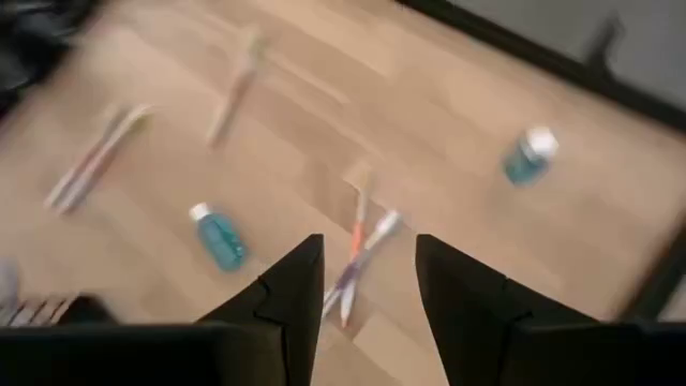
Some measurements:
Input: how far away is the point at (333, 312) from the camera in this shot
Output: Approx. 38.3cm.
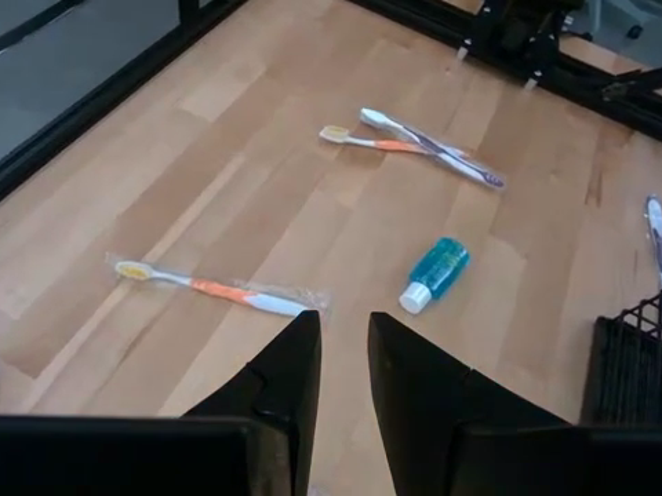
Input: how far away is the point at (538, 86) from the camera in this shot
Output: Approx. 68.0cm.
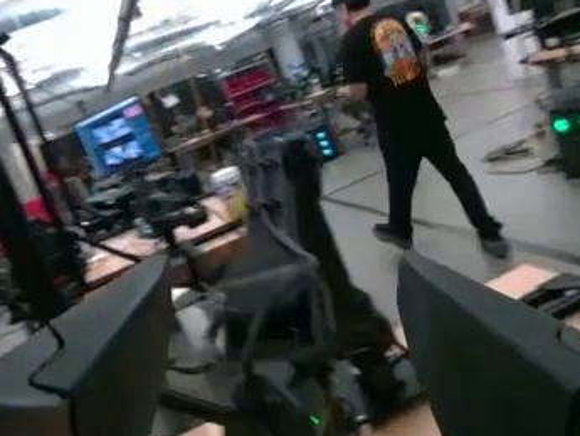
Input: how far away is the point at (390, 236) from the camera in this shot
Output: Approx. 354.0cm.
